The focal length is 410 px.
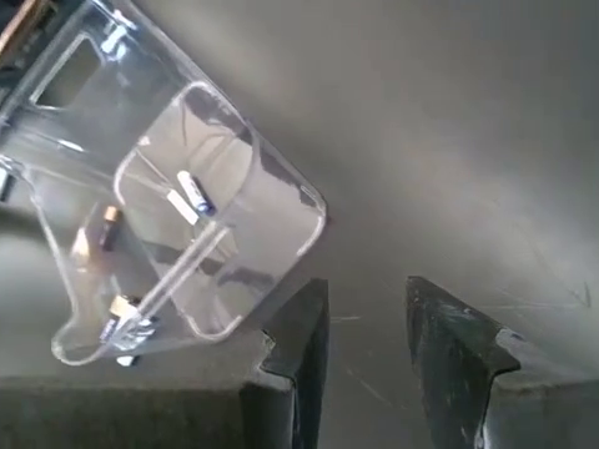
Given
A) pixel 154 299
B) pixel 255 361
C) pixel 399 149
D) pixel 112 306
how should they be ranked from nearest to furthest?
pixel 255 361
pixel 154 299
pixel 399 149
pixel 112 306

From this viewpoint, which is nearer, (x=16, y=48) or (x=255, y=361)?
(x=255, y=361)

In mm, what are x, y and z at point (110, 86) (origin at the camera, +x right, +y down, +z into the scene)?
(-174, -127, 385)

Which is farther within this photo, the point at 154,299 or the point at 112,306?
the point at 112,306

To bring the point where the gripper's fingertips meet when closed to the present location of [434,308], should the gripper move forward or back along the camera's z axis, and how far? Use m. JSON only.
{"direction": "back", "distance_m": 0.026}

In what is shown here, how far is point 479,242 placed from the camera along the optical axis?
0.771 feet

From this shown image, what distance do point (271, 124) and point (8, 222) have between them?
1.234 ft

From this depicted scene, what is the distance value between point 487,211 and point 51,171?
356 millimetres

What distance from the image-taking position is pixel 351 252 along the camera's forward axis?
275mm

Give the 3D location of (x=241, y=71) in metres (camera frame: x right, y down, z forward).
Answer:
(-0.053, -0.142, 0.382)

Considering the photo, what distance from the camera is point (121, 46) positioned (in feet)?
1.246

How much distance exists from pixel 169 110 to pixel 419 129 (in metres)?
0.258

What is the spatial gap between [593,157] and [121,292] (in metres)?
0.376

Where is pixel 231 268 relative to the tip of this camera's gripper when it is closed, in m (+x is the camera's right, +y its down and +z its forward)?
(-0.056, 0.006, 0.128)

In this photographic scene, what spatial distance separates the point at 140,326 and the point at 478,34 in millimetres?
285

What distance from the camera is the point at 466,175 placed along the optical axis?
0.251 metres

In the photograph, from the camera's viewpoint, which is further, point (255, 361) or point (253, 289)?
point (253, 289)

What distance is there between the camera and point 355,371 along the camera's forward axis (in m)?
0.251

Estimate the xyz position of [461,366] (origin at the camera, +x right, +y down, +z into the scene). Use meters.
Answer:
(0.027, 0.024, 0.066)

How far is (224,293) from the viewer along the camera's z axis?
12.50 inches

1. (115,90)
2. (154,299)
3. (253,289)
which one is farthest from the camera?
(115,90)

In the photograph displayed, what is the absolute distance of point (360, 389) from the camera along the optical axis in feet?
0.808

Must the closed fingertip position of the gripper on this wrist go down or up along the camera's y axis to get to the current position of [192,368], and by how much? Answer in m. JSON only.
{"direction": "down", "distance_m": 0.090}

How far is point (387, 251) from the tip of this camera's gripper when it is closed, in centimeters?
16.0

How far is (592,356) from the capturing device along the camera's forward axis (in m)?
0.193

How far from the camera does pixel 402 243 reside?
25.9cm

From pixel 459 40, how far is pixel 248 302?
0.242 metres
